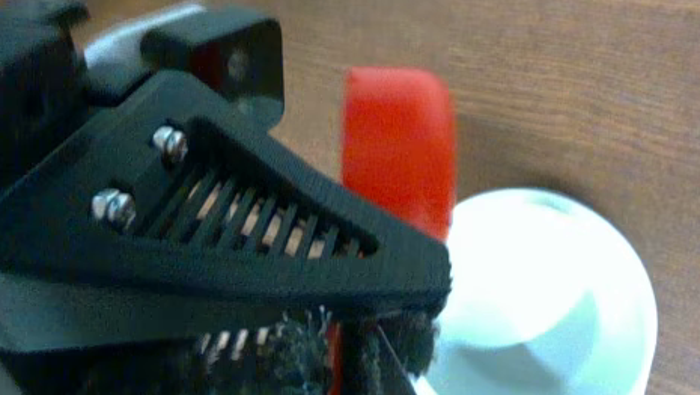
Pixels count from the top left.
depth from camera for the surface at [529, 151]
No need to be exact. Tell me briefly.

Close to 35 centimeters.

What's the range from the camera to the surface at [377, 62]? No need to be exact. Tell me briefly.

40 centimeters from the camera.

distance from camera to the red scoop near [398, 146]? No need to be exact. Tell me briefly.

12 centimeters.

nearer the camera? the surface at [471, 293] or the surface at [113, 269]
Tell me briefly.

Going with the surface at [113, 269].

I need to know: is the surface at [223, 104] nearer the camera than the surface at [288, 18] is? Reply YES or NO.

YES

Camera-to-surface at [450, 361] range? No need to be exact. Tell me briefly.

Around 30 centimeters.

Give me the direct distance from the surface at [529, 151] to the red scoop near [398, 146]. No need to be exact. Tell me briefly.

26 centimeters or so.

Find the real distance, not the image one, between the surface at [377, 62] and the surface at [288, 18]. No need to be exact. Tell me briefly.

Close to 10 centimeters.

